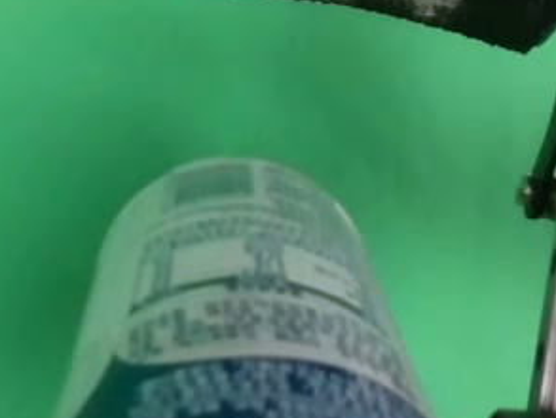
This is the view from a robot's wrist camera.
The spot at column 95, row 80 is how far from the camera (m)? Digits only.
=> 0.397
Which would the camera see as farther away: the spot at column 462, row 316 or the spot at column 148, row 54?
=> spot at column 462, row 316
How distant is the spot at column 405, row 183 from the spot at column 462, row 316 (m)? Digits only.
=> 0.059
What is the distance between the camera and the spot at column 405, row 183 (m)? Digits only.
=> 0.468
